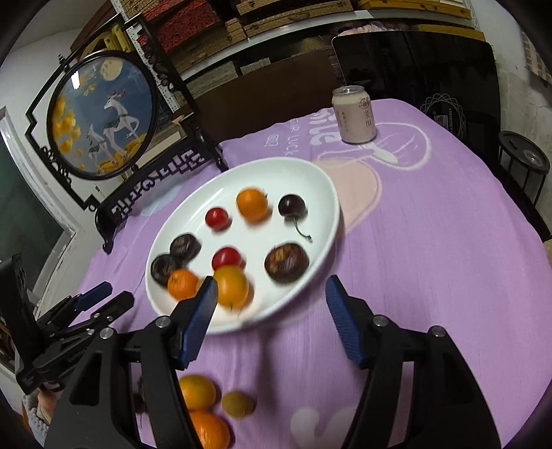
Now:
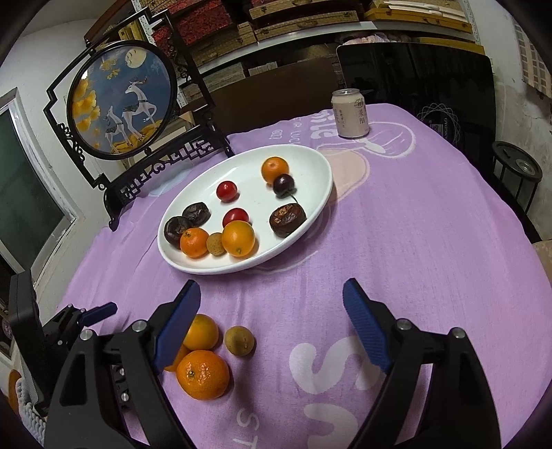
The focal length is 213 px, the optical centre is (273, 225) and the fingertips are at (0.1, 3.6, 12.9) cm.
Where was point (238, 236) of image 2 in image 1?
[228, 288]
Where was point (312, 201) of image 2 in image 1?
[317, 234]
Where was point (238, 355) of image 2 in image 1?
[237, 417]
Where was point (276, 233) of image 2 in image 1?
[274, 280]
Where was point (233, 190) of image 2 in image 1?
[223, 219]
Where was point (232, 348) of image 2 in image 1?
[230, 413]
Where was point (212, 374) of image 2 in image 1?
[211, 439]
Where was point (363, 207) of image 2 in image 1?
[377, 243]
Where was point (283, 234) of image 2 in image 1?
[281, 282]
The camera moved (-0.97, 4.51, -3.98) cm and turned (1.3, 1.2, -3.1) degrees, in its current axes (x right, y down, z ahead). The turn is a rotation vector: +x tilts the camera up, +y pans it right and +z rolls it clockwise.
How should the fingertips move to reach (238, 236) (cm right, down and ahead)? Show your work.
Match in image 1: (228, 288)
Lens distortion: small
Corrected for the turn = (228, 288) rotated by (-1.3, -1.2, 3.1) degrees = (219, 291)
Shift in y = 291 - 236 = 55 px
Pixels from centre = 291 - 225 = 66 px
Depth = (focal length * move down - pixels from centre * move ahead) / shift = (213 * 4.51 - 66 * (-3.98)) / 55 = (960.63 - (-262.68)) / 55 = 1223.31 / 55 = 22.2 cm
Right of the camera = (x - centre x) * depth / focal length = (238 - 273) * 22.2 / 213 = -3.6 cm
Down from the camera = (y - centre y) * depth / focal length = (236 - 225) * 22.2 / 213 = 1.1 cm
Offset = (right, down, depth) - fingertips = (-3.6, 1.1, 22.2) - (0.1, 3.6, 12.9) = (-3.7, -2.5, 9.3) cm
Would the fingertips close on that exact spot? no
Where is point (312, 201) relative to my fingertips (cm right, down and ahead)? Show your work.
Match in image 1: (317, 234)
Lens distortion: small
Corrected for the turn = (317, 234) rotated by (-1.3, -1.2, 3.1) degrees = (312, 241)
Shift in y = 241 - 201 = 40 px
Pixels from centre = 241 - 225 = 16 px
Depth = (focal length * move down - pixels from centre * move ahead) / shift = (213 * 4.51 - 16 * (-3.98)) / 40 = (960.63 - (-63.68)) / 40 = 1024.31 / 40 = 25.6 cm
Right of the camera: about 4.8 cm
Down from the camera: about -3.0 cm
Offset = (right, down, depth) - fingertips = (4.8, -3.0, 25.6) - (0.1, 3.6, 12.9) = (4.7, -6.6, 12.7) cm
Would the fingertips close on that exact spot? no
